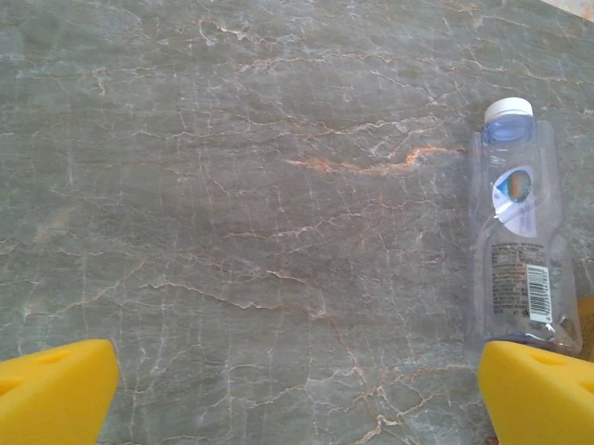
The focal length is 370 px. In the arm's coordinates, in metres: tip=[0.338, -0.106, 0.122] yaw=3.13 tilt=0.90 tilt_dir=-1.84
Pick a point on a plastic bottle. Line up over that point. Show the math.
Plastic bottle: at (522, 287)
Going straight down, the gripper lands at: (238, 370)
Error right in the picture ~ 0.143 m
Error up in the picture ~ 0.039 m
Picture right, in the arm's axes = (cos(yaw), sin(yaw)) = (cos(3.13), sin(3.13)) = (-1.000, 0.012)
Picture up, in the arm's axes = (-sin(yaw), cos(yaw)) = (-0.012, -1.000)
Move = error right * picture right + error up * picture up = 0.143 * (-1.000, 0.012) + 0.039 * (-0.012, -1.000) = (-0.143, -0.037) m
New position = tip + move = (0.338, -0.106) + (-0.143, -0.037) = (0.195, -0.143) m
Distance to move = sqrt((-0.143)**2 + (-0.037)**2) = 0.148 m
Lined up before the move (within 0.02 m)? 0.148 >= 0.02, so no
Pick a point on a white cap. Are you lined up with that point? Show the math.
White cap: at (512, 106)
Going straight down, the gripper lands at: (238, 370)
Error right in the picture ~ 0.184 m
Error up in the picture ~ 0.176 m
Picture right, in the arm's axes = (cos(yaw), sin(yaw)) = (cos(3.13), sin(3.13)) = (-1.000, 0.012)
Picture up, in the arm's axes = (-sin(yaw), cos(yaw)) = (-0.012, -1.000)
Move = error right * picture right + error up * picture up = 0.184 * (-1.000, 0.012) + 0.176 * (-0.012, -1.000) = (-0.186, -0.174) m
New position = tip + move = (0.338, -0.106) + (-0.186, -0.174) = (0.152, -0.280) m
Distance to move = sqrt((-0.186)**2 + (-0.174)**2) = 0.255 m
Lined up (within 0.02 m)? 0.255 >= 0.02, so no
